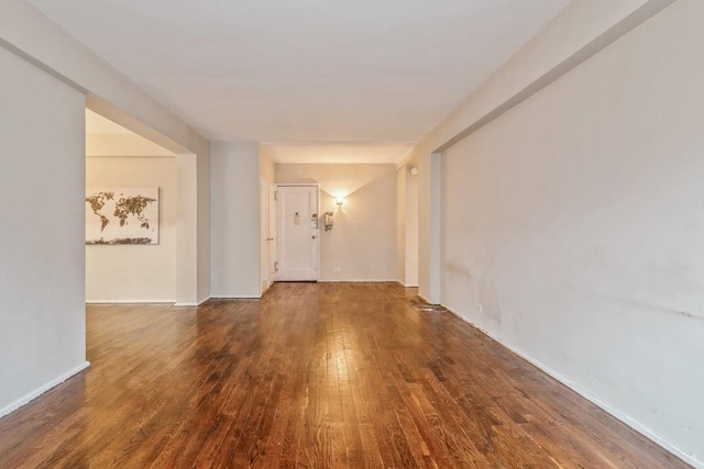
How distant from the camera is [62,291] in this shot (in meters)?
3.14

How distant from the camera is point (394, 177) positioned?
891 centimetres

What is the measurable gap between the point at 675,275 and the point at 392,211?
6923 mm

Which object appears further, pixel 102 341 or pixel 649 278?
pixel 102 341

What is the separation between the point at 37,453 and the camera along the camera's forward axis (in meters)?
2.07

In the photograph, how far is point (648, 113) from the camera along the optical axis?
2.25m

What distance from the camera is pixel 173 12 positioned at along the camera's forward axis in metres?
2.77

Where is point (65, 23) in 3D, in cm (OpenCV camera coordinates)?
(-208, -153, 291)

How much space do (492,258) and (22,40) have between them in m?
4.28

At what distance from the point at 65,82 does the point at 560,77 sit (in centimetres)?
384

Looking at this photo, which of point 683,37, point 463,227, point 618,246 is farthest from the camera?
point 463,227

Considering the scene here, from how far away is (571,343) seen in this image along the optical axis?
2.92 m

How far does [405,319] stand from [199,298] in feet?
10.6

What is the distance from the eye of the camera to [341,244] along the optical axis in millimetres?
8906

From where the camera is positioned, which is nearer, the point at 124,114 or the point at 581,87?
the point at 581,87

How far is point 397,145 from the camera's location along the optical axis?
22.6 ft

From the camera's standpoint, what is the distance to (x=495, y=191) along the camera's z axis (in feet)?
13.8

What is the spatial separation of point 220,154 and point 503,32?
5.00 m

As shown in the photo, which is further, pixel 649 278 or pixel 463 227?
pixel 463 227

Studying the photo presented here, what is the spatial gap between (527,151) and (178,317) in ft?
15.1

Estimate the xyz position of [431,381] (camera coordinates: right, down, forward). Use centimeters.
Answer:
(61, 112, 305)

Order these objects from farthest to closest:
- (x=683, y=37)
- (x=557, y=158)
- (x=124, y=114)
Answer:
(x=124, y=114), (x=557, y=158), (x=683, y=37)

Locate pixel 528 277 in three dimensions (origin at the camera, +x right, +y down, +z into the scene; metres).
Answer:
(1.55, 0.38, 3.52)
